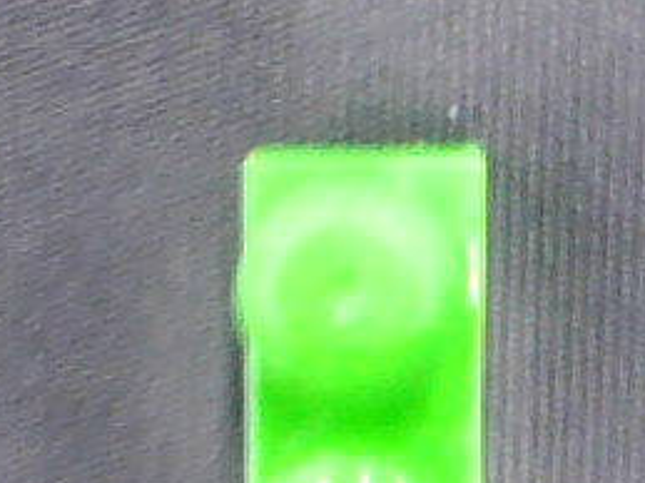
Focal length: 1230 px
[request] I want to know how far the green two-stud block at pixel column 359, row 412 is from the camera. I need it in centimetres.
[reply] It's roughly 14.2 cm from the lens.
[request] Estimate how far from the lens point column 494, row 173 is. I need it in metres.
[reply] It's 0.176 m away.
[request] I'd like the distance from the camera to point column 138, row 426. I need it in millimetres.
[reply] Estimated at 187 mm.
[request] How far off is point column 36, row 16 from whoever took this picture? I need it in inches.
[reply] The depth is 7.2 in.
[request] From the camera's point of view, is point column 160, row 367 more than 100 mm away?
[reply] yes
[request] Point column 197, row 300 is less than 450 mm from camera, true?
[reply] yes
